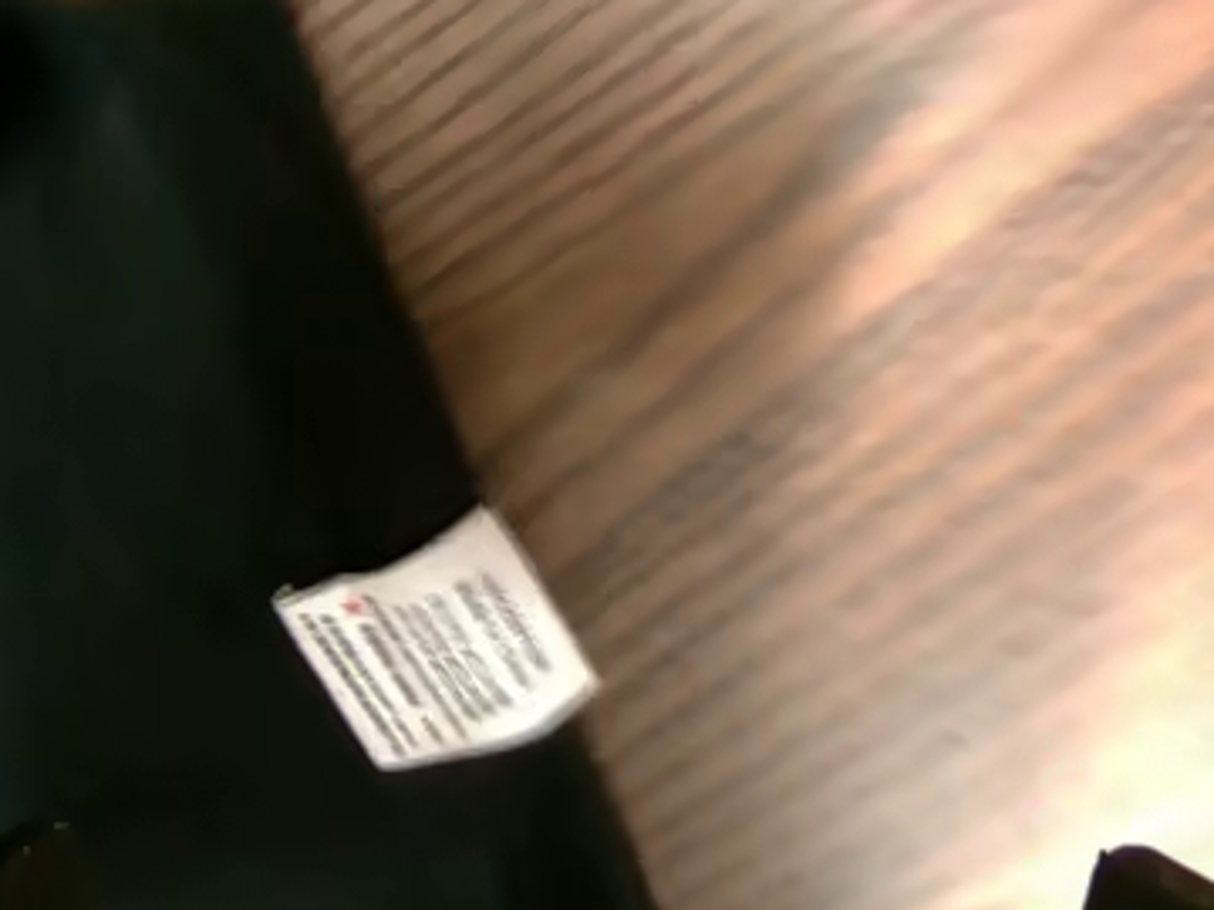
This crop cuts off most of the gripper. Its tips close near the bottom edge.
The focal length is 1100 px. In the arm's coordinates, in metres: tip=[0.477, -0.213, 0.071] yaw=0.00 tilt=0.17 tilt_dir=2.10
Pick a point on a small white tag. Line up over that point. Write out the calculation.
Small white tag: pixel (436, 642)
Where the gripper would land: (631, 578)
Gap right in the image ≈ -0.019 m
Gap up in the image ≈ 0.010 m, ignoring height (the point only appears below the landing spot because of the viewpoint)
Image right, in the arm's axes = (cos(yaw), sin(yaw)) = (cos(0.00), sin(0.00)) = (1.000, 0.000)
Image up, in the arm's axes = (-sin(yaw), cos(yaw)) = (0.000, 1.000)
Move = gap right * image right + gap up * image up = -0.019 * (1.000, 0.000) + 0.010 * (0.000, 1.000) = (-0.019, 0.010) m
Target = tip + move = (0.477, -0.213) + (-0.019, 0.010) = (0.458, -0.203) m
Distance to move = sqrt((-0.019)^2 + 0.010^2) = 0.021 m
Lined up already (within 0.02 m)? 0.021 >= 0.02, so no
